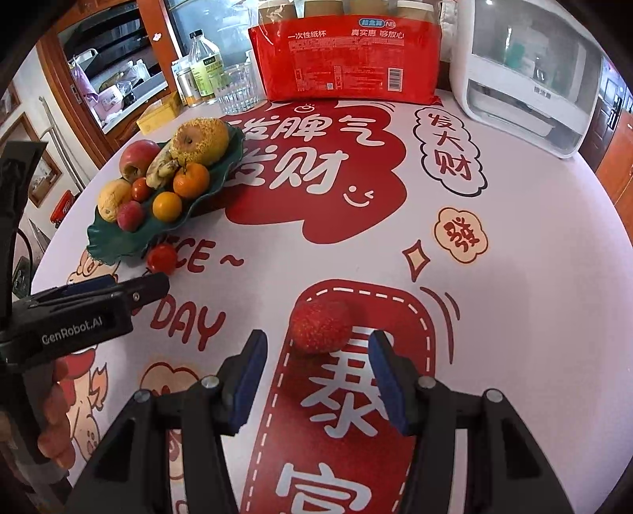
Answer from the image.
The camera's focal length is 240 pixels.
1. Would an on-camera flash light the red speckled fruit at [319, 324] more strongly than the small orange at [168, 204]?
yes
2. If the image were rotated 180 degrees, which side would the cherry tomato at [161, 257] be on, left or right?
right
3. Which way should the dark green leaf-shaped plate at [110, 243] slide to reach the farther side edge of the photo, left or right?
right
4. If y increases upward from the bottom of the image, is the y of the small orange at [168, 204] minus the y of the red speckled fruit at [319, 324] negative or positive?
positive
